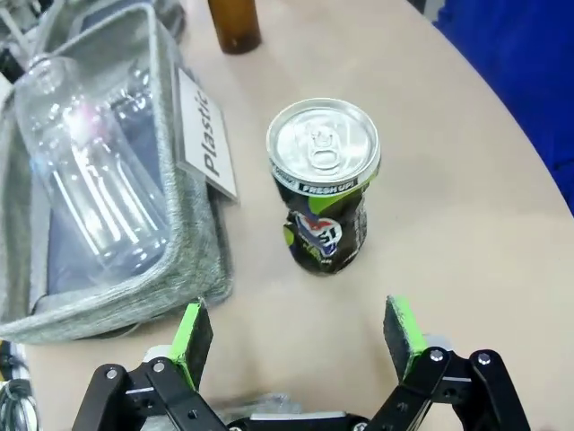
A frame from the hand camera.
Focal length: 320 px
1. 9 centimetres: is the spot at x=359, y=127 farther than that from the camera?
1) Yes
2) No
1
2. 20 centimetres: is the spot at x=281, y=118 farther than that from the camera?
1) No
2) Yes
1
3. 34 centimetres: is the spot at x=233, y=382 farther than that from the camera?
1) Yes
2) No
2
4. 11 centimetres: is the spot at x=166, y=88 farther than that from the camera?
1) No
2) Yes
2
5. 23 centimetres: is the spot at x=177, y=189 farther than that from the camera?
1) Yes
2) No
2
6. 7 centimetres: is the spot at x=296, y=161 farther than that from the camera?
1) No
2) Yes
2
